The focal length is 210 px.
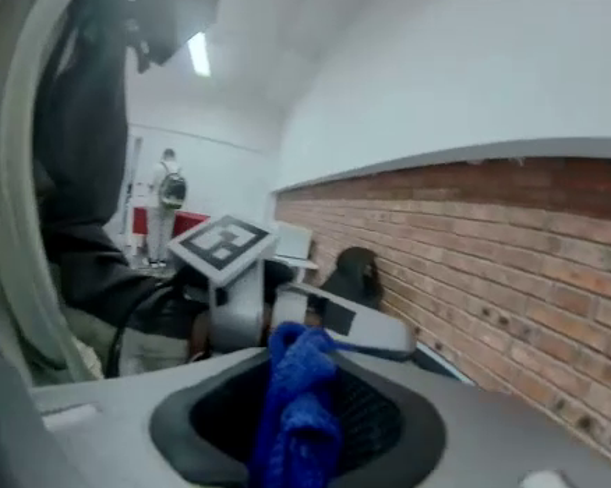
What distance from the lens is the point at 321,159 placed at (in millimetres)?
1606

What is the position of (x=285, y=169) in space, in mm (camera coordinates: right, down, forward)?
(-274, -1020, 2777)

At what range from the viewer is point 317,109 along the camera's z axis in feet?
6.121

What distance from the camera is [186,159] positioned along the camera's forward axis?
3.111 metres

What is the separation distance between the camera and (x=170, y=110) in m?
2.804

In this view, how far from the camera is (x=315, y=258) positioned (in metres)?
1.744

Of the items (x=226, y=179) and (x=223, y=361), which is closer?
(x=223, y=361)

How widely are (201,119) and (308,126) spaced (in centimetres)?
218.7

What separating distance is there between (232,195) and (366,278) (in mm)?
3112

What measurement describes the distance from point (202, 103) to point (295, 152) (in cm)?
211.7

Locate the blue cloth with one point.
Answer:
[292, 432]

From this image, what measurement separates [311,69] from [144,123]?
109.81 inches

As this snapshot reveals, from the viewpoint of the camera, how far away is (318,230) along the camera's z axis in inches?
70.53

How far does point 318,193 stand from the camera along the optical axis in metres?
1.912

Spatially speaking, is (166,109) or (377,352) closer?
(377,352)

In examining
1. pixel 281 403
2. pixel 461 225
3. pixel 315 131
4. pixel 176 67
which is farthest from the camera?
pixel 176 67

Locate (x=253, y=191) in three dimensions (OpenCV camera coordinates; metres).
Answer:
(-0.905, -0.910, 3.539)

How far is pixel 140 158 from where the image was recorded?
9.246 feet
